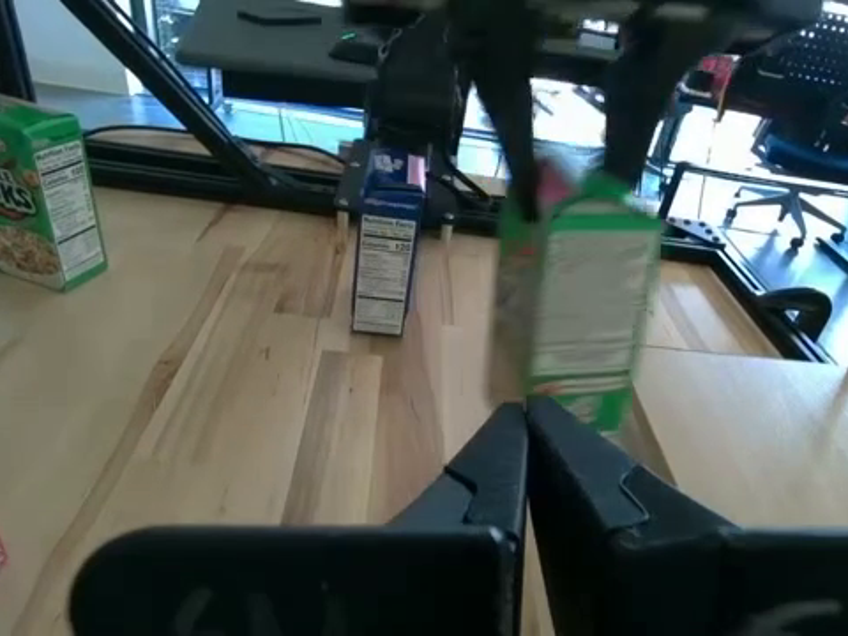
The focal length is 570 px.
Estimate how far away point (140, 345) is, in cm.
38.6
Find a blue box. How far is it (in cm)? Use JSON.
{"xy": [394, 196], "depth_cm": 37.9}
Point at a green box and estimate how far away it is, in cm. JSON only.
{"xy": [578, 258], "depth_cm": 21.7}
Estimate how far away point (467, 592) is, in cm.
3.6
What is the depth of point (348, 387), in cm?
39.1
